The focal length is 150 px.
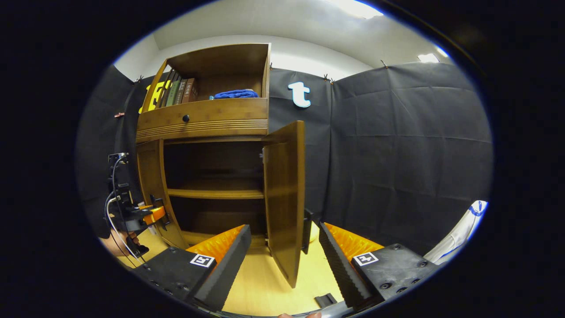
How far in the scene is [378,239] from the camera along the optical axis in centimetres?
69.6

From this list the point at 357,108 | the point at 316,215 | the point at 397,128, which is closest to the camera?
the point at 397,128

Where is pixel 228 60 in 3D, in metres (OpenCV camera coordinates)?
(-0.310, -0.656, 0.553)

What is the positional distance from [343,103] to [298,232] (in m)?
1.23

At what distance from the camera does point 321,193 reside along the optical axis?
1.25 m

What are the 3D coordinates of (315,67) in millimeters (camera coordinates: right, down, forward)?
(327, -1110, 1119)

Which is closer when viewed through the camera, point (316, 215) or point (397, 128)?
point (397, 128)

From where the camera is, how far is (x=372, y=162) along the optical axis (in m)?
0.83

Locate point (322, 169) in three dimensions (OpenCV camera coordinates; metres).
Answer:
(0.349, 0.074, 1.220)

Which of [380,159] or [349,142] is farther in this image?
[349,142]

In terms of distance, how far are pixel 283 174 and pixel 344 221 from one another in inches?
42.49

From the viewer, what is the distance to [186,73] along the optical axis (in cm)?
56.1

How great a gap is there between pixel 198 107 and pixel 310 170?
99.2cm

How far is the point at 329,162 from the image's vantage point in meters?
1.24

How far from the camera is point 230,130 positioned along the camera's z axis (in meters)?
0.42

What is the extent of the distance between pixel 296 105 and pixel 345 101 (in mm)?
438

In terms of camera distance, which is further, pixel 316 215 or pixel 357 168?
pixel 316 215

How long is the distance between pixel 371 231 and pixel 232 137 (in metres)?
1.10

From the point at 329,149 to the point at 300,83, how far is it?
2.390 ft

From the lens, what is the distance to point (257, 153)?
85.7cm

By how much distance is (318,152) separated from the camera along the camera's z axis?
1185 millimetres

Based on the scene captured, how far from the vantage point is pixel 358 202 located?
3.032ft

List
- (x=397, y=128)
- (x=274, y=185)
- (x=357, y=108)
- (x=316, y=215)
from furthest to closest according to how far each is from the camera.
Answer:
1. (x=316, y=215)
2. (x=357, y=108)
3. (x=397, y=128)
4. (x=274, y=185)
